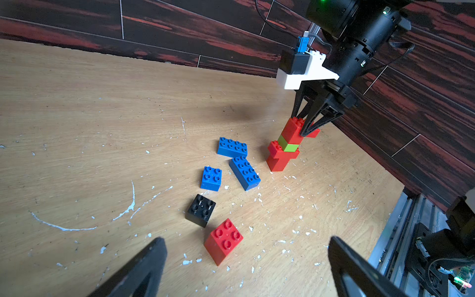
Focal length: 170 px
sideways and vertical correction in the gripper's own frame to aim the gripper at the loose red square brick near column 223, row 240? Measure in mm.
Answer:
Left: 23 mm and down: 97 mm
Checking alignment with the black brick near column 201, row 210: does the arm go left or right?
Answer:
Left
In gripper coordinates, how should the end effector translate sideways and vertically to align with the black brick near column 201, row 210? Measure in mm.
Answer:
Left: 59 mm and down: 92 mm
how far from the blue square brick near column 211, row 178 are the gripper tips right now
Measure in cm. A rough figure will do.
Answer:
About 19 cm
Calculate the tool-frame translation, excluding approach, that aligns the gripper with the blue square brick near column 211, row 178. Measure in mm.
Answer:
Left: 53 mm and down: 79 mm
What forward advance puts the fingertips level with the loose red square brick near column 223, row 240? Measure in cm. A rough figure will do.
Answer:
About 7 cm
